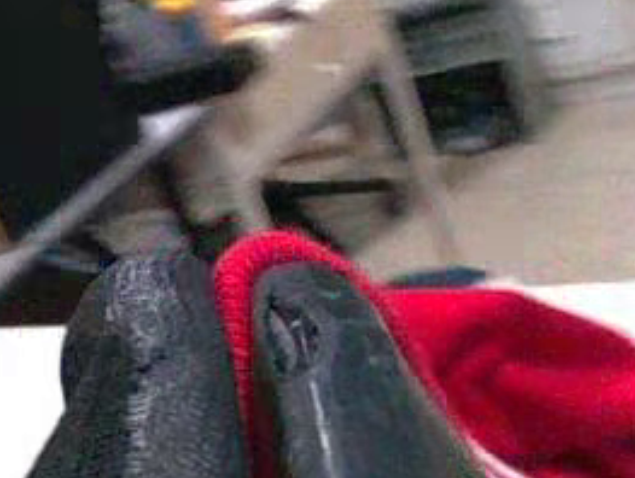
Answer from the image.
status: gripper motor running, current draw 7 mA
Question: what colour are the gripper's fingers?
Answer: the gripper's fingers are dark grey, almost black.

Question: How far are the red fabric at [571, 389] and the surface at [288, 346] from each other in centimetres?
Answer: 19.4 centimeters.

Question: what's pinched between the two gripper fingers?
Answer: a folded piece of fabric is held between the two fingers.

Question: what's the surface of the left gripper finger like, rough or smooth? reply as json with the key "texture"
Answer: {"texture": "rough"}

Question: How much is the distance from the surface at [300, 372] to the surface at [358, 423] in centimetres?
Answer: 0.7 centimeters.

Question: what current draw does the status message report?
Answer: the status message reports a current draw of 7 mA.

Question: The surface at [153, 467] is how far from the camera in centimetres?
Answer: 6.0 centimeters.

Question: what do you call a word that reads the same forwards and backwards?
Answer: a word like that is called a palindrome.

